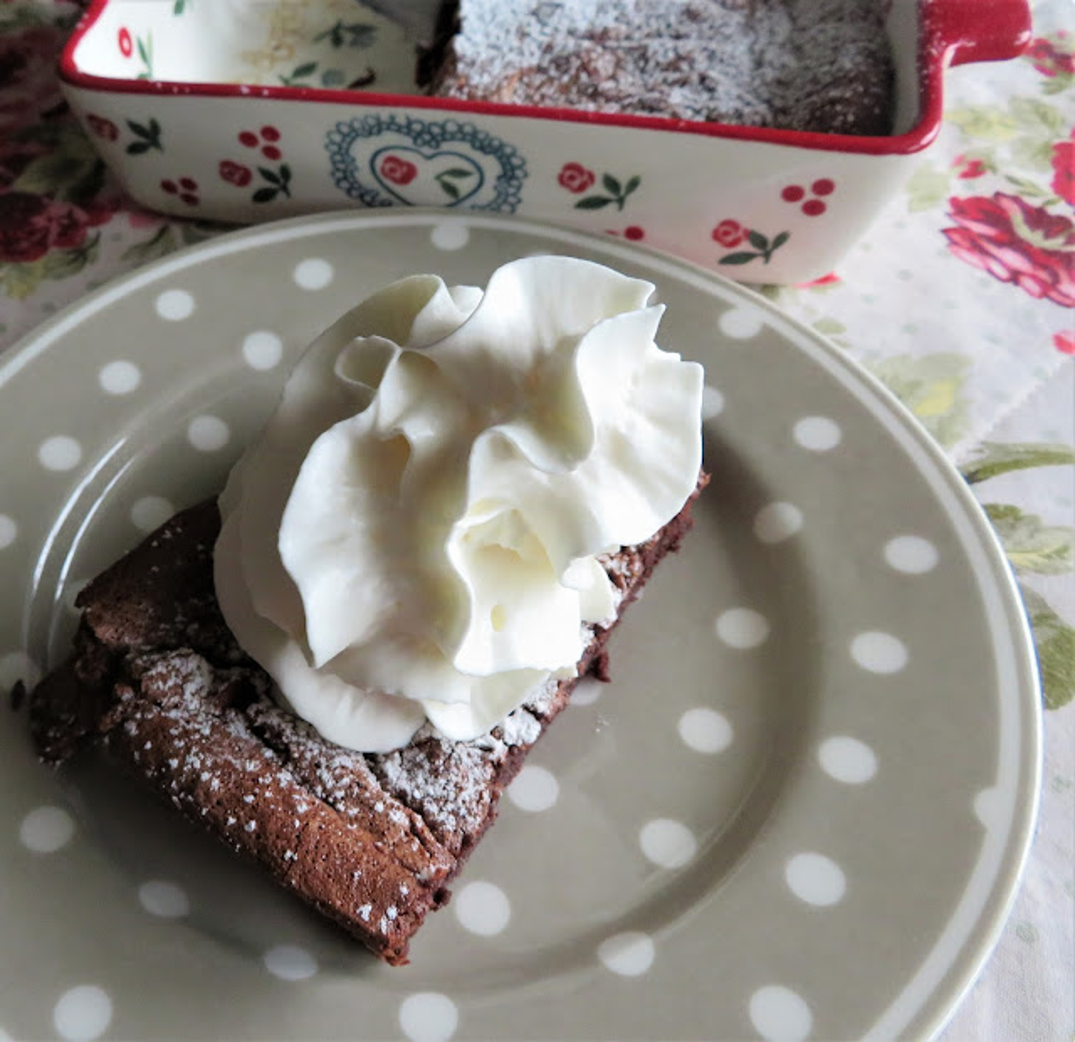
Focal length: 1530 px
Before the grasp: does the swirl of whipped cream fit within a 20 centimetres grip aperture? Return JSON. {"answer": true}
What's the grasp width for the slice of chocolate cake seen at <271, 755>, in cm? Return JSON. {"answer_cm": 7.7}
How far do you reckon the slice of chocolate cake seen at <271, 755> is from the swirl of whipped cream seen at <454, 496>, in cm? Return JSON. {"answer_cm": 5.5}
